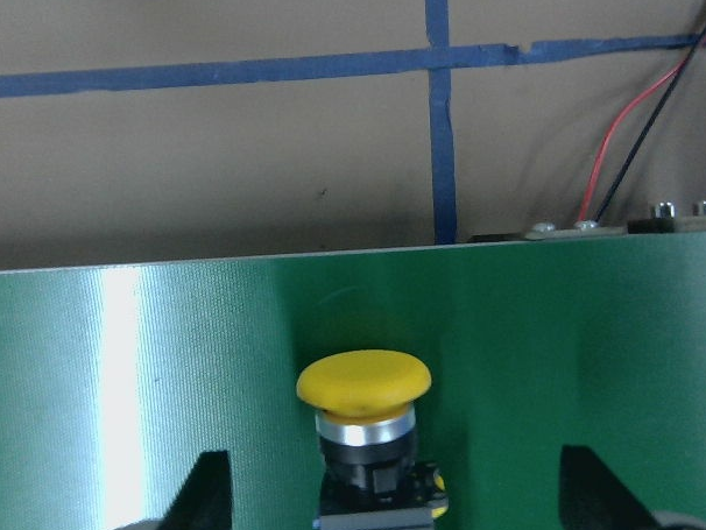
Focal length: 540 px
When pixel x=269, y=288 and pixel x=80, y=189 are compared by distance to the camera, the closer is pixel x=269, y=288.
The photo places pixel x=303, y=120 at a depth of 247 mm.
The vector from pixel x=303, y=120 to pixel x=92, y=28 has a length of 105 mm.
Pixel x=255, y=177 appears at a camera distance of 248 mm.
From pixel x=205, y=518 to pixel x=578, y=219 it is 202 mm.
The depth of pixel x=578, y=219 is 248 mm.
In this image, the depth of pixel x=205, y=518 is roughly 122 mm.
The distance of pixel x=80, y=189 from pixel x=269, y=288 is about 127 mm.
